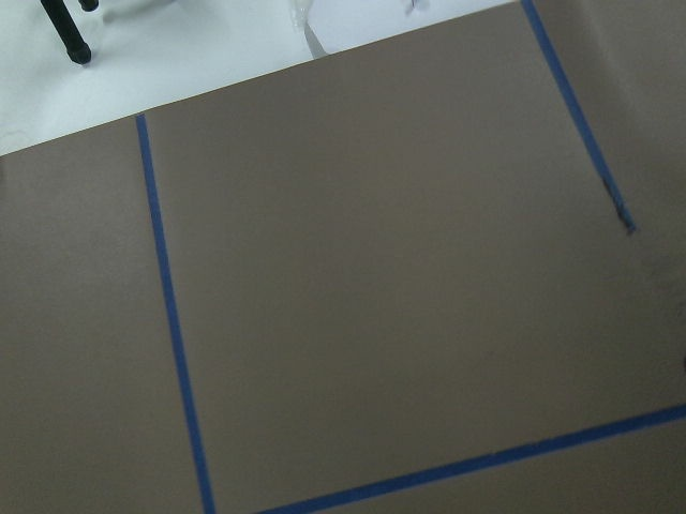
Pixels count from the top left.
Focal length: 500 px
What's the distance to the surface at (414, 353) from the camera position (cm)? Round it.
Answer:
42 centimeters.
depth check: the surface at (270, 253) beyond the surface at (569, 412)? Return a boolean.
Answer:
True
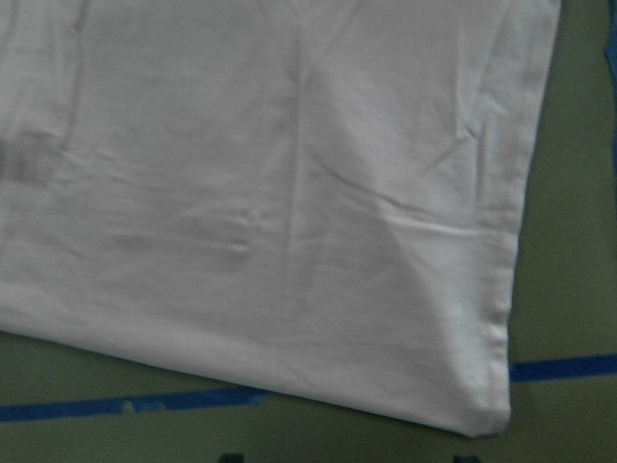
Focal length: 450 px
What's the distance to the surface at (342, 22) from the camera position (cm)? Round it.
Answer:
23 centimeters.
